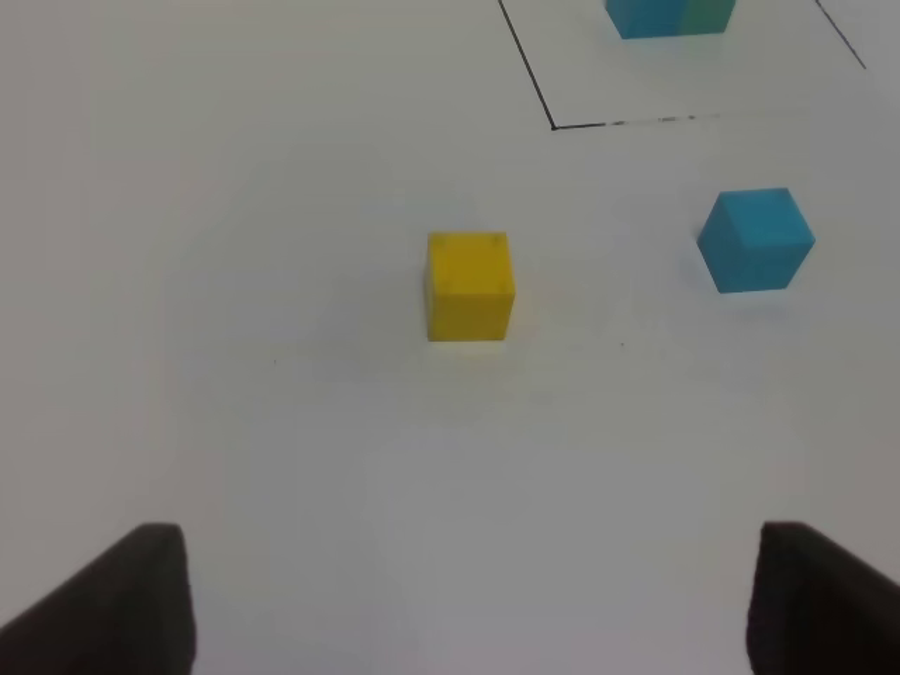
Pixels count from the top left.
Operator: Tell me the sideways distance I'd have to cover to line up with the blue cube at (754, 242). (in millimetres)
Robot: Right 153 mm.
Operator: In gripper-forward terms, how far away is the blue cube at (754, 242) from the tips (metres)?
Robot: 0.329 m.
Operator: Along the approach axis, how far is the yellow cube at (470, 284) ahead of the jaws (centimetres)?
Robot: 28.8 cm.
